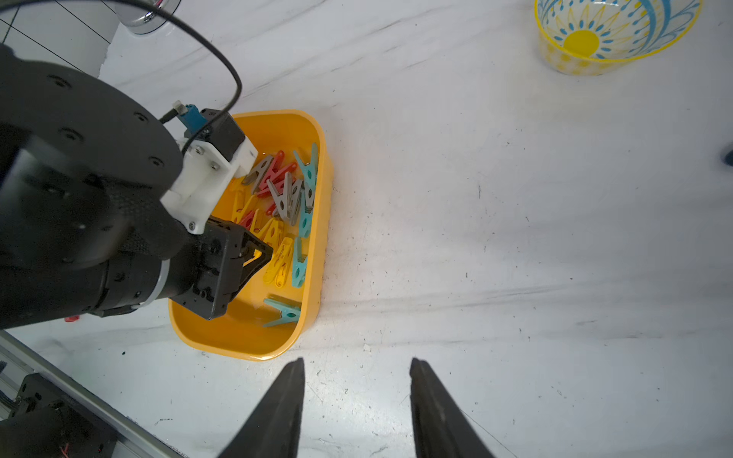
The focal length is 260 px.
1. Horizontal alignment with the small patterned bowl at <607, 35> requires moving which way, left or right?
Should be right.
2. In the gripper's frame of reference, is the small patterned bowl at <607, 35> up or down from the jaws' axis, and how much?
Move 13.9 centimeters up.
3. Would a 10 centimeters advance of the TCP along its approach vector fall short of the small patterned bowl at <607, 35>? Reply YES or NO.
YES.
